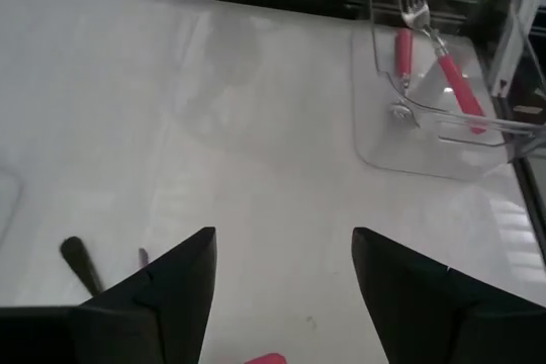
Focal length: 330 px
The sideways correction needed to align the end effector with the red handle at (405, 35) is 195 millimetres to the right.
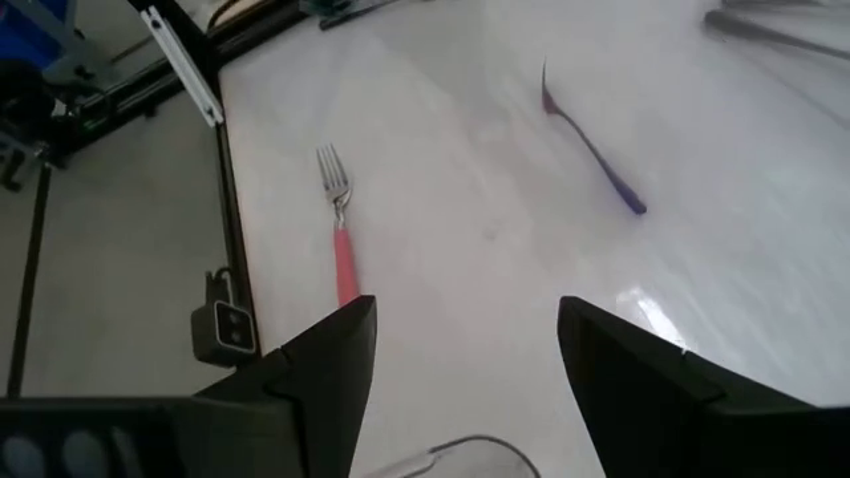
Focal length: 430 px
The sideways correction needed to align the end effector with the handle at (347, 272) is 87 millimetres to the left.
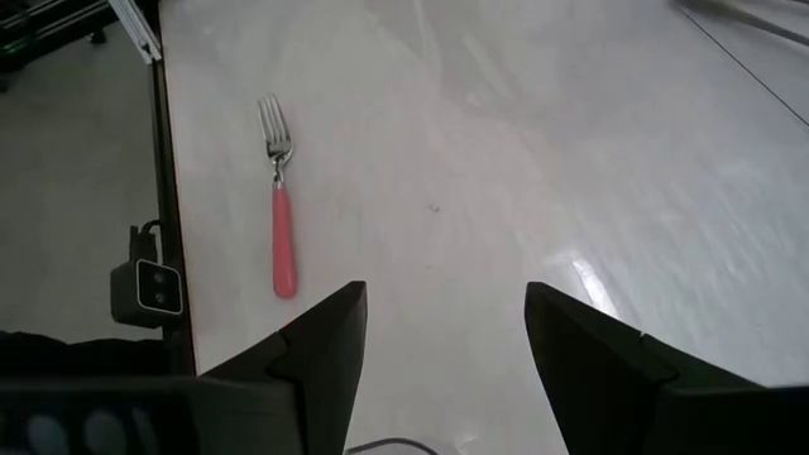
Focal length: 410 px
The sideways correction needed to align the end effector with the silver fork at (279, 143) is 138 millimetres to the left.
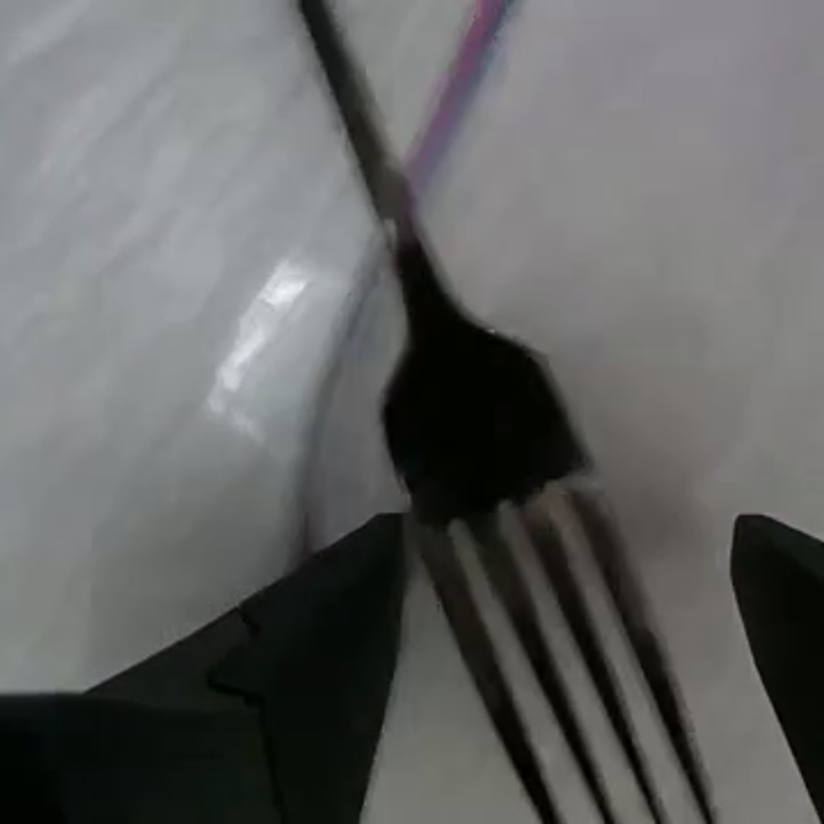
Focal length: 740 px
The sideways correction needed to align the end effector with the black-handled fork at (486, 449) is 12 millimetres to the left.
